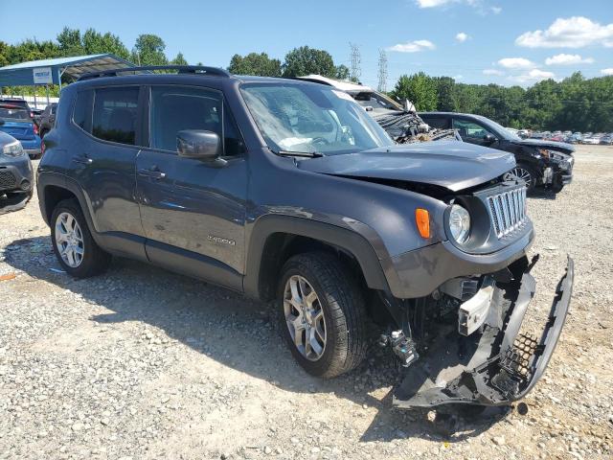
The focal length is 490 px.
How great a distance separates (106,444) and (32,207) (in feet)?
23.4

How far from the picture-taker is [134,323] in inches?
161

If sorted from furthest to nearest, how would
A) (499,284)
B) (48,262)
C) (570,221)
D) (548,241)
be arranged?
(570,221)
(548,241)
(48,262)
(499,284)

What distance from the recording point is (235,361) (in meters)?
3.50

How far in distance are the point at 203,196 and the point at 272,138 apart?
25.8 inches

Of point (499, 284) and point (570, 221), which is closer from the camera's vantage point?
point (499, 284)

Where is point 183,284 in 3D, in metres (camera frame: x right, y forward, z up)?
(-1.23, 4.91, -0.54)

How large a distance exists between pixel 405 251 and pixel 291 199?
81cm

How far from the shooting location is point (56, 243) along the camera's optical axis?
17.1ft

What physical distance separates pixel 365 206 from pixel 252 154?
1007 mm

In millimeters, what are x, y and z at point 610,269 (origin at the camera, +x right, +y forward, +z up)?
(3424, 5527, -448)

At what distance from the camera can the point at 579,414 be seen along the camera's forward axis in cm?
291

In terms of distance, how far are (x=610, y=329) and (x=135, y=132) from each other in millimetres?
4291

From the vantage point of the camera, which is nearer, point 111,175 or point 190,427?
point 190,427

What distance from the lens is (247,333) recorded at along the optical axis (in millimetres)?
3895

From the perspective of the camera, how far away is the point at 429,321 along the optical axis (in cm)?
315

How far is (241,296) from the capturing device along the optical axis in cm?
456

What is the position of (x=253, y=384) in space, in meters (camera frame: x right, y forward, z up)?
(-0.35, 3.23, -1.02)

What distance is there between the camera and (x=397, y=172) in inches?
110

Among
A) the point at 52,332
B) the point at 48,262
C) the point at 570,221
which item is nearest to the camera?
the point at 52,332

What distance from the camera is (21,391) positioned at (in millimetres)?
3158

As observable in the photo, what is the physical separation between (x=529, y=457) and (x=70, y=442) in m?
2.46

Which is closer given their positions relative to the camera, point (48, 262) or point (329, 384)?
point (329, 384)
